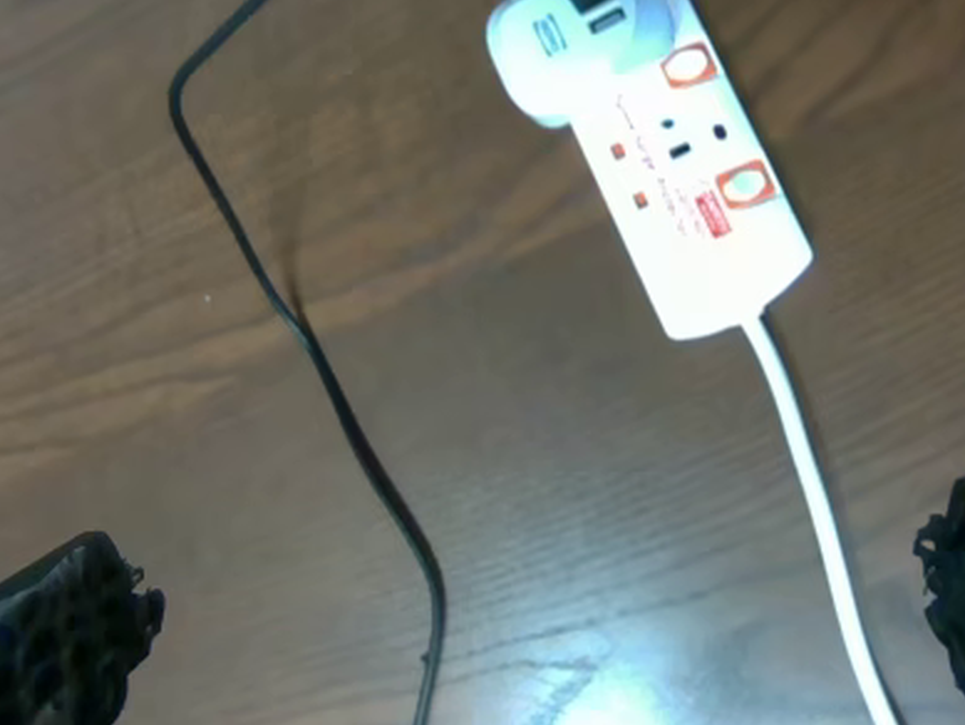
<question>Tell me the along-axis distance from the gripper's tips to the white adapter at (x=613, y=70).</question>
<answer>approx. 23.5 centimeters</answer>
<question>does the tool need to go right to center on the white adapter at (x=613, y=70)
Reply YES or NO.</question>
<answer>YES</answer>
